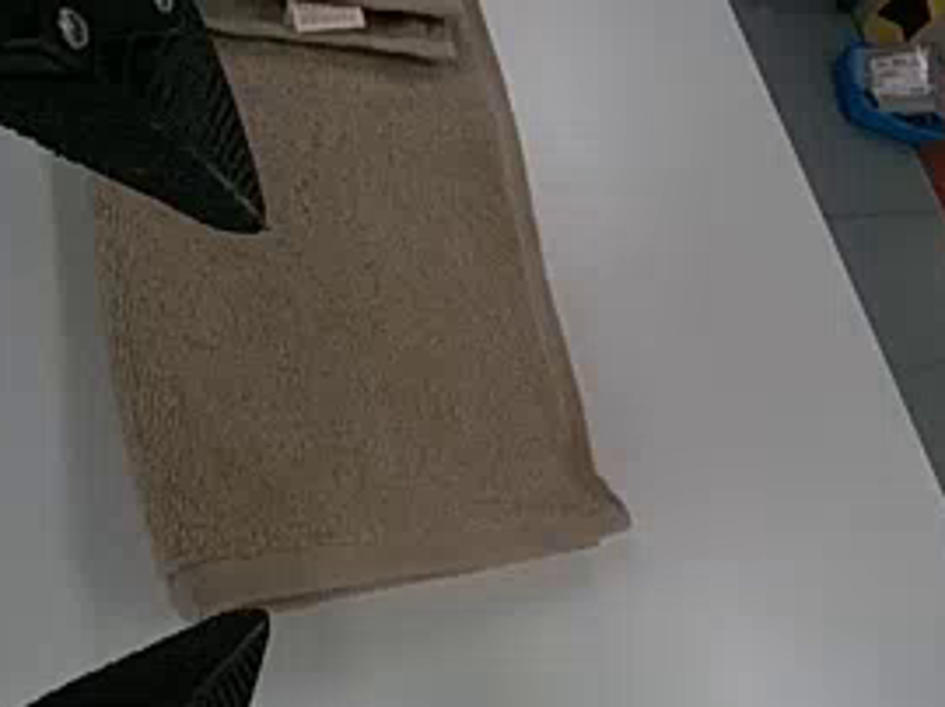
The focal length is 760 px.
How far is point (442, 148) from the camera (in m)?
0.322
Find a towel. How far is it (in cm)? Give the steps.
Pixel: (348, 386)
Edges: (112, 355), (540, 264)
Size in pixels = √((540 − 112)² + (355 − 264)²) = 438 px
Real size ≈ 16.4 cm
Distance = focal length × real size ÷ size in pixels = 760 × 16.4 ÷ 438 = 28.5 cm
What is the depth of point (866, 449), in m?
0.392
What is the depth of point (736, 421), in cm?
36.1
